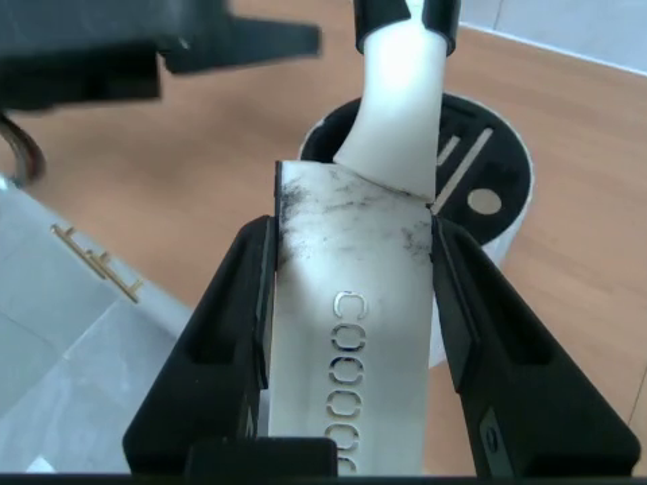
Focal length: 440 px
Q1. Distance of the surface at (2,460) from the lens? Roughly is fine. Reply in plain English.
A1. Relative to the camera, the surface at (2,460) sits at a depth of 127 centimeters.

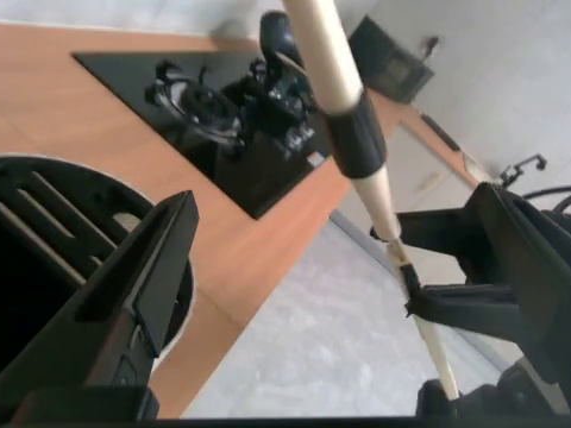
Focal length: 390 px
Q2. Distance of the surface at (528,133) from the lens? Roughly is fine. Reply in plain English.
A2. Relative to the camera, the surface at (528,133) sits at a depth of 207 centimeters.

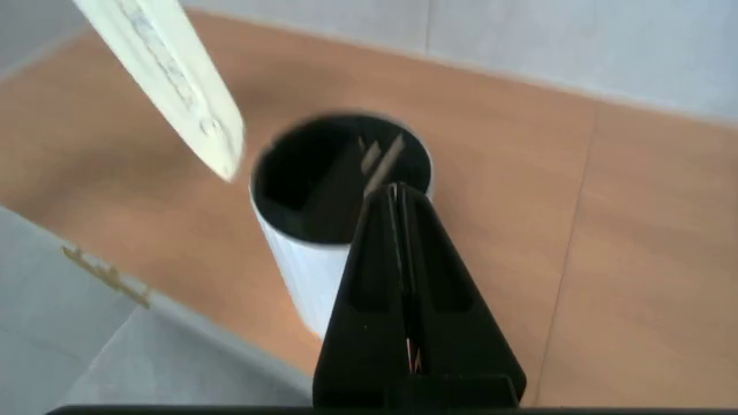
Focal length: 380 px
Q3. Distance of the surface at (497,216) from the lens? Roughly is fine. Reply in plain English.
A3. Relative to the camera, the surface at (497,216) sits at a depth of 52 centimeters.

